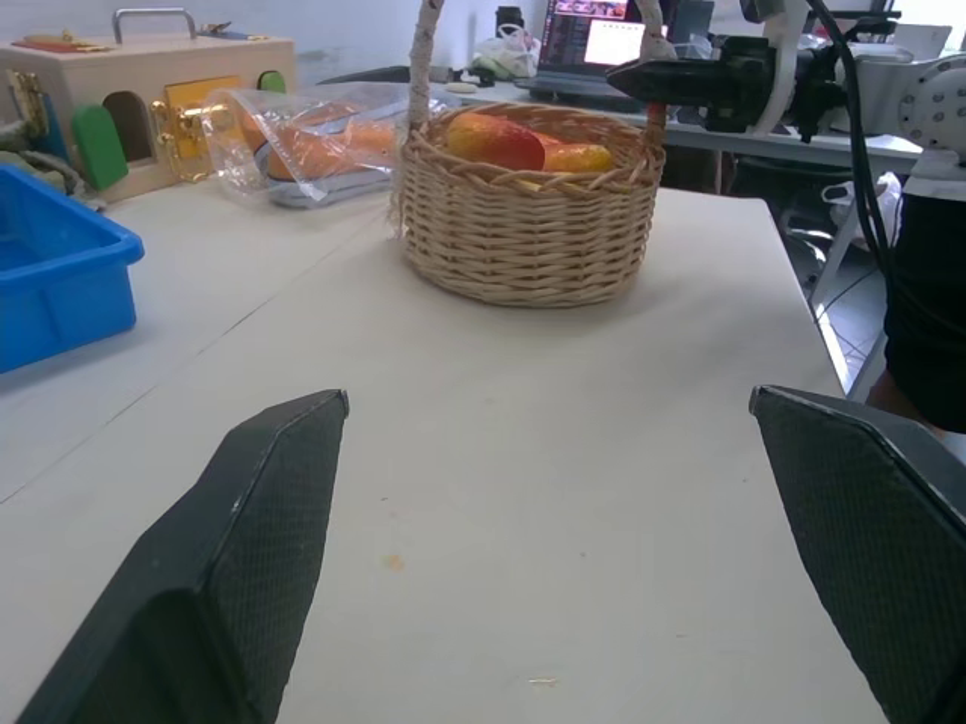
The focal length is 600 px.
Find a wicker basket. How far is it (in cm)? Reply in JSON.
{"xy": [498, 234], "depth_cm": 40.9}
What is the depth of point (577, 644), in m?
0.224
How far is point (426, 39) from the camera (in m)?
0.417
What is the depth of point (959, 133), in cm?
36.1
